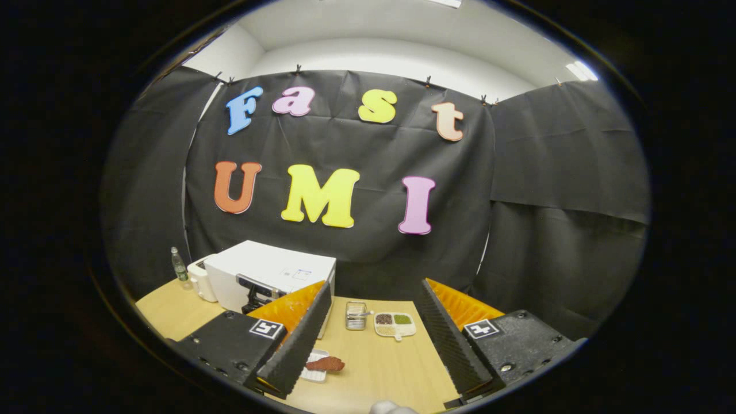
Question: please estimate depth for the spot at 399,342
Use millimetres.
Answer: 478 millimetres or so.

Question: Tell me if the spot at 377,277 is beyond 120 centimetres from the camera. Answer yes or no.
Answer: No

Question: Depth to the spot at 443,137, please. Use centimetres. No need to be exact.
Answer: It's about 85 centimetres away.

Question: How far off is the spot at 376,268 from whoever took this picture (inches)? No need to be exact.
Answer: Looks like 35 inches.

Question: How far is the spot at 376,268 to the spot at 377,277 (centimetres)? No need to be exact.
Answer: ~6 centimetres

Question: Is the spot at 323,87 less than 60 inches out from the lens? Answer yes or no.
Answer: Yes

